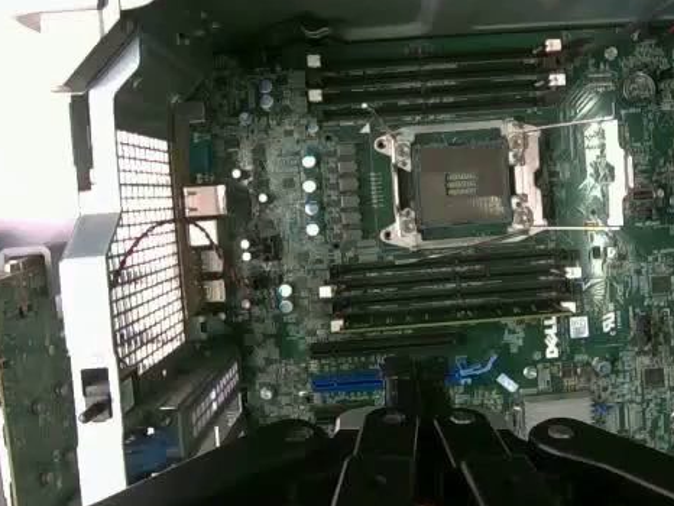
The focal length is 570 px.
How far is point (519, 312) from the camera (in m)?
0.35
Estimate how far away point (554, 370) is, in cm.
35.7
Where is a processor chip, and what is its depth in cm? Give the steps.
Location: (460, 179)
Endpoints: (415, 188), (509, 181)
Size in pixels = √((509 − 415)² + (188 − 181)²) = 94 px
Real size ≈ 5.8 cm
Depth = focal length × real size ÷ size in pixels = 570 × 5.8 ÷ 94 = 35.2 cm
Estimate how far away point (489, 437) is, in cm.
10.3
